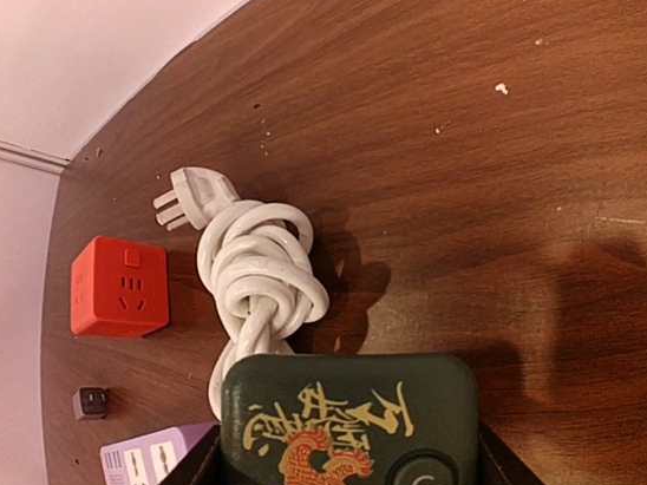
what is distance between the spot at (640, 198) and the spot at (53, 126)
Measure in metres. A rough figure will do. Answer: roughly 0.73 metres
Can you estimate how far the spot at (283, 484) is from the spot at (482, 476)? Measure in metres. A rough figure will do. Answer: roughly 0.04 metres
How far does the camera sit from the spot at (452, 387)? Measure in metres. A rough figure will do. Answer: roughly 0.08 metres
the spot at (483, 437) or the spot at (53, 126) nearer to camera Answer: the spot at (483, 437)
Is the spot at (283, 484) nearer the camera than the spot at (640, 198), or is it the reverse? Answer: the spot at (283, 484)
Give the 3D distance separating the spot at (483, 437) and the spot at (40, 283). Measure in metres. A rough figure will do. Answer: roughly 0.82 metres
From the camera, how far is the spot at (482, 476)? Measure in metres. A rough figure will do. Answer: roughly 0.07 metres
